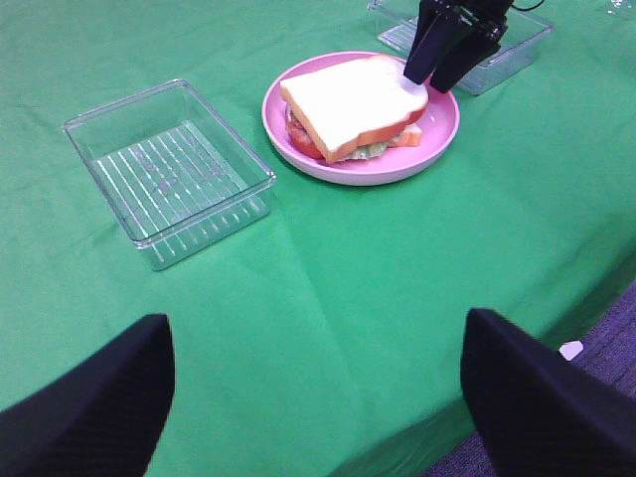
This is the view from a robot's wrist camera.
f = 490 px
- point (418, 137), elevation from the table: 1.5cm
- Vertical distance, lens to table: 35.6cm
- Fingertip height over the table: 24.4cm
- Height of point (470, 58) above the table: 8.6cm
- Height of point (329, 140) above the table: 4.5cm
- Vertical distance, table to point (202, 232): 2.3cm
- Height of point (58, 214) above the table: 0.0cm
